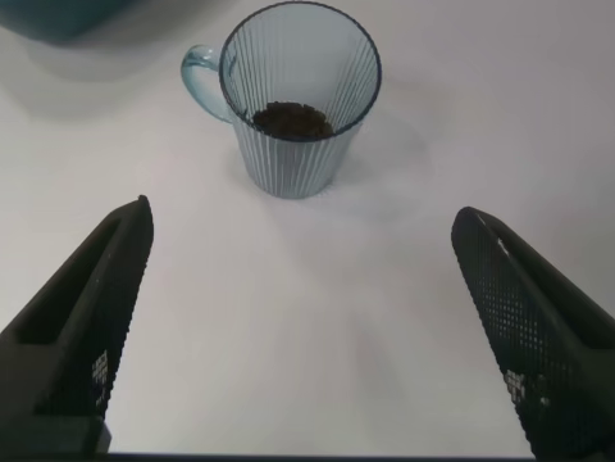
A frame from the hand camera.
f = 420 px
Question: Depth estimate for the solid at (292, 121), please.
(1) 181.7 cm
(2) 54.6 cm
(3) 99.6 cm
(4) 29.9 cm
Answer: 4

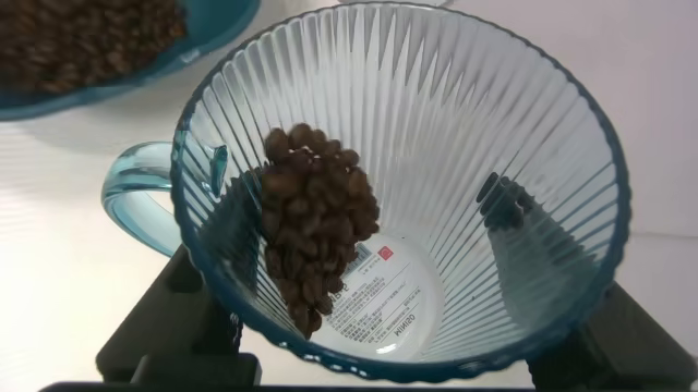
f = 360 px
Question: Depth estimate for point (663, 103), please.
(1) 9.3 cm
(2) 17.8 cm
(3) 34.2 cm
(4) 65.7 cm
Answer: 3

